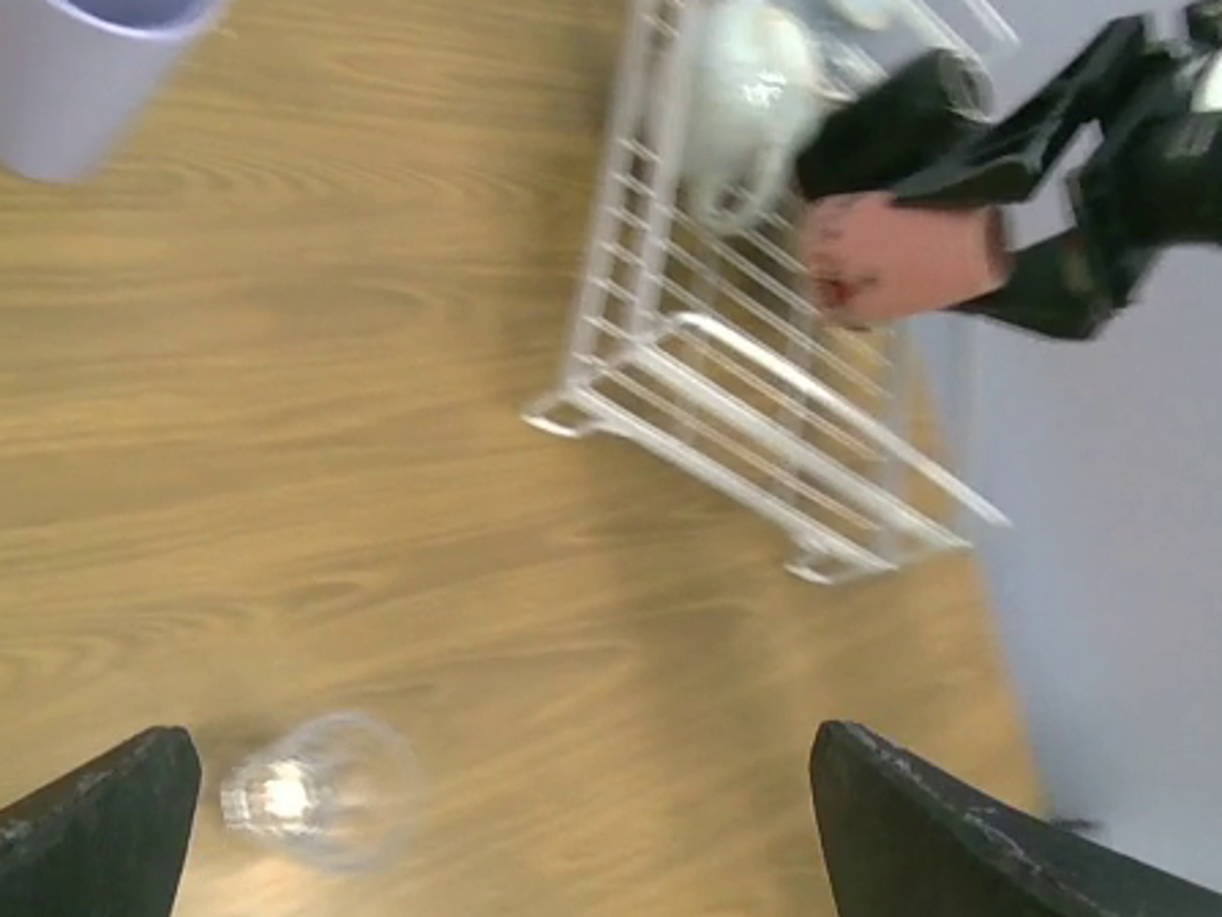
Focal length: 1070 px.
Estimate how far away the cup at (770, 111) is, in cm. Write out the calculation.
Actual span ≈ 7.6 cm
Endpoints: (687, 118), (826, 107)
Span in pixels = sqrt((826 - 687)^2 + (118 - 107)^2) = 139 px
Depth = focal length * actual span / span in pixels = 1070 * 7.6 / 139 = 58.5 cm
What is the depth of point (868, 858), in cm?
12.8
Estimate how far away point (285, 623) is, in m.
0.50
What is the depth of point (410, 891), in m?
0.51
